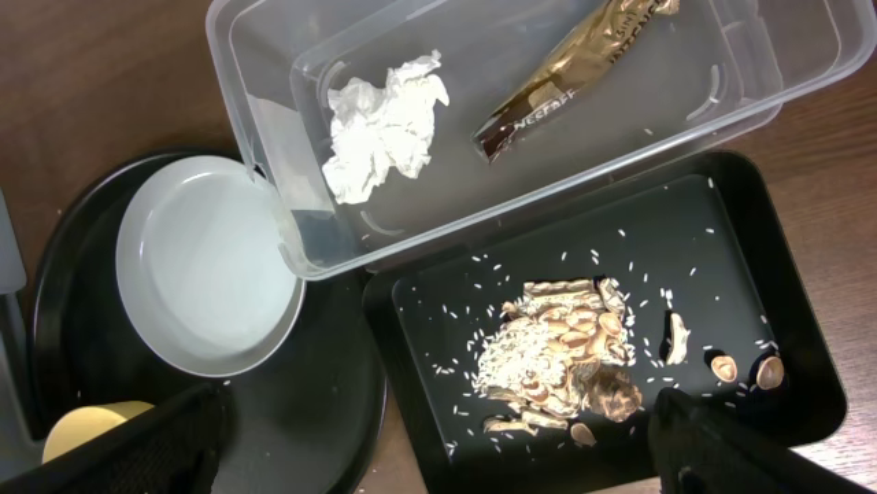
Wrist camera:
Along the gripper's pointing direction, would the pale plate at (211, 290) lie beyond a 130 millimetres advance?
yes
Which way, and how far, should the hand shift sideways to be centered on the pale plate?
left by 201 millimetres
